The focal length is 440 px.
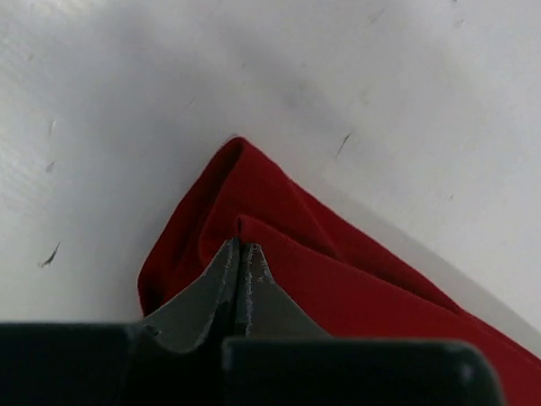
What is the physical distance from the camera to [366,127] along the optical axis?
0.219 meters

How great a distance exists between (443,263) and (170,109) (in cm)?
18.6

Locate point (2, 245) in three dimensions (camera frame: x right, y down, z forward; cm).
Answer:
(-11.1, 1.8, 17.9)

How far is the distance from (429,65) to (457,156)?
0.055 metres

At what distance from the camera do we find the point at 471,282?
284mm

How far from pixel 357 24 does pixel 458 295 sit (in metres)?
0.182

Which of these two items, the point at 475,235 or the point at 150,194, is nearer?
the point at 150,194

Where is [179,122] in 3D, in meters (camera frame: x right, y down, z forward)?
(-0.039, -0.035, 0.187)

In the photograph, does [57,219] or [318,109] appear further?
[318,109]

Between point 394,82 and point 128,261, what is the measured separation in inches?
6.01

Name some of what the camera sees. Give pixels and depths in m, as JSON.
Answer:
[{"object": "red cloth", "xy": [376, 299], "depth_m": 0.239}]

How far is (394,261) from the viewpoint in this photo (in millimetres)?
246

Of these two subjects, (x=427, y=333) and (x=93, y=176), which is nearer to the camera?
(x=93, y=176)

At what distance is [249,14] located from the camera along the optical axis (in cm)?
18.2

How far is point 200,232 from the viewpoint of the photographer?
0.201 meters

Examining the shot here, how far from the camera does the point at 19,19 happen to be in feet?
0.509

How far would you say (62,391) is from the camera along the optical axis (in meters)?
0.031

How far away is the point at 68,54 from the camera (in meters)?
0.164
